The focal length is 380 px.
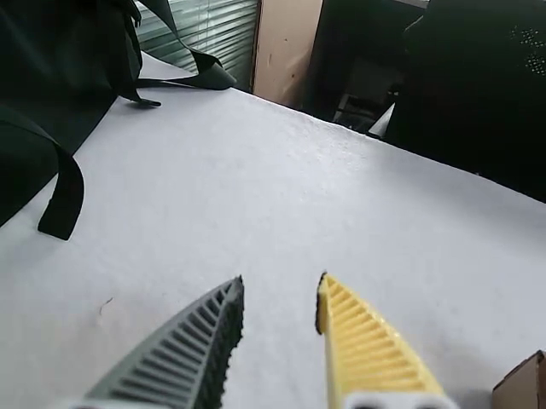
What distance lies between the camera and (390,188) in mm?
403

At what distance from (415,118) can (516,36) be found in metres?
0.17

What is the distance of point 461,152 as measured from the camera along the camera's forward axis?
0.55 meters

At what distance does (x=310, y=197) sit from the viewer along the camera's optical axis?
37.3 cm

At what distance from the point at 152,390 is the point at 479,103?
526mm

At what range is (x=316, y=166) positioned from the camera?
0.41 metres

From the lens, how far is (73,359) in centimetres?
22.7

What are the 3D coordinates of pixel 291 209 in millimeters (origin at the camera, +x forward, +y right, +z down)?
(356, 16, 3)

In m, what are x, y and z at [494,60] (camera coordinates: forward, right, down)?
(0.445, 0.254, -0.167)

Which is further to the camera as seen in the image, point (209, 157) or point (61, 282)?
point (209, 157)

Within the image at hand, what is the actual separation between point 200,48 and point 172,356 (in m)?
0.80

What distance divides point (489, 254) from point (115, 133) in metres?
0.38

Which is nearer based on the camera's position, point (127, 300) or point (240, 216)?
point (127, 300)

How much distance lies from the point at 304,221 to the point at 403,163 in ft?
0.56

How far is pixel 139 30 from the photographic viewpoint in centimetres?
60.7

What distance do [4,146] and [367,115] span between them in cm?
150.9

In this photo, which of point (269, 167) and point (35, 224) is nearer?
point (35, 224)

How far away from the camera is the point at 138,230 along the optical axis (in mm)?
309

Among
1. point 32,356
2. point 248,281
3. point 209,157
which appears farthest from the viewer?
point 209,157

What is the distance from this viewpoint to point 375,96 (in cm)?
155.8

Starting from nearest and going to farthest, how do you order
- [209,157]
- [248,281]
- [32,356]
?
[32,356], [248,281], [209,157]

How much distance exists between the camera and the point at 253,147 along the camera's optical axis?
0.42 meters

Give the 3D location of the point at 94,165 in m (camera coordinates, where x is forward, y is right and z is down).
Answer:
(0.360, -0.167, -0.037)
